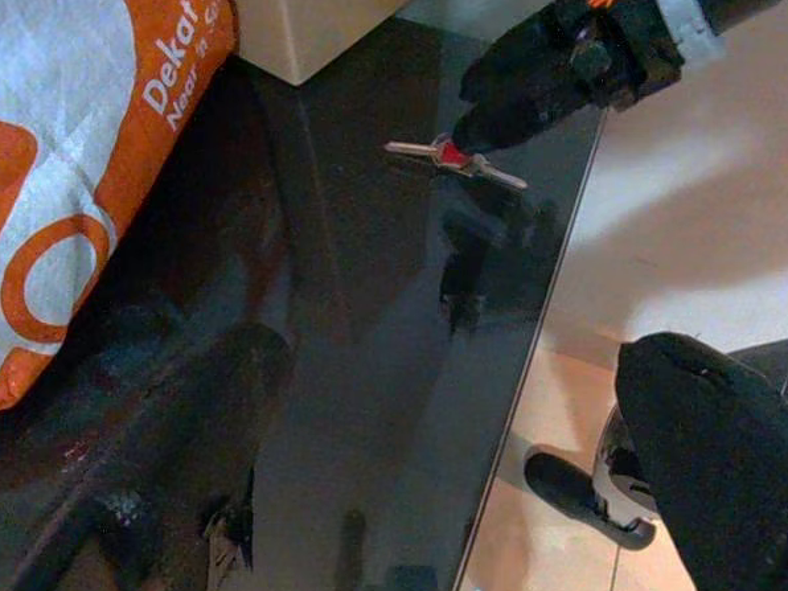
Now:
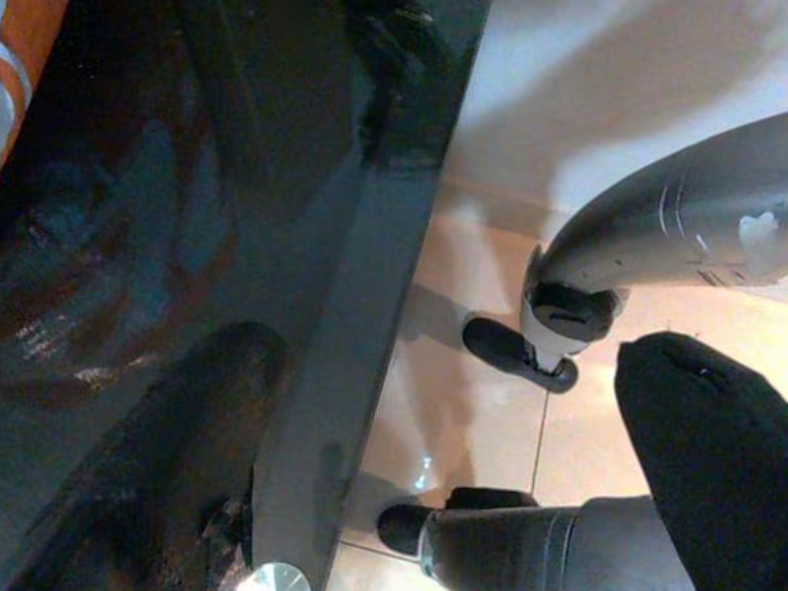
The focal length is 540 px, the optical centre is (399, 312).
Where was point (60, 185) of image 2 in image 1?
[126, 335]
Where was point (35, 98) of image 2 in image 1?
[120, 243]
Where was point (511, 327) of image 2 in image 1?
[577, 465]
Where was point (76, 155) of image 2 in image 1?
[147, 304]
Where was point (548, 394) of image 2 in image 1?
[619, 549]
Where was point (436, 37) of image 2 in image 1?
[530, 203]
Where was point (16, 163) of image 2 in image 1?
[89, 308]
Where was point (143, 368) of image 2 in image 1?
hidden
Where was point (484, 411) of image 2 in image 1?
[544, 562]
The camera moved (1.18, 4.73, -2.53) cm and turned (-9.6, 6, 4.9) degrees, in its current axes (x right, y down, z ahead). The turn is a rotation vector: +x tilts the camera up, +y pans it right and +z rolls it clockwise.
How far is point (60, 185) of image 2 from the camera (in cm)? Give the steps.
Same point in image 1: (126, 335)
Lens distortion: small
Without the rotation = (126, 335) rotated by (9.6, -6, -4.9) degrees = (49, 270)
Disparity in y = 270 - 185 = 85 px
Pixels from centre = 270 - 312 = -42 px
Depth = (focal length · move down - pixels from centre · move ahead) / disparity = (540 · 4.73 - (-42) · (-2.53)) / 85 = (2554.2 - 106.26) / 85 = 2447.94 / 85 = 28.8 cm
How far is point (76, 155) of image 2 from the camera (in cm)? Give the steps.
Same point in image 1: (147, 304)
Lens distortion: small
Without the rotation = (147, 304) rotated by (9.6, -6, -4.9) degrees = (66, 235)
Disparity in y = 235 - 155 = 80 px
Pixels from centre = 235 - 312 = -77 px
Depth = (focal length · move down - pixels from centre · move ahead) / disparity = (540 · 4.73 - (-77) · (-2.53)) / 80 = (2554.2 - 194.81) / 80 = 2359.39 / 80 = 29.5 cm
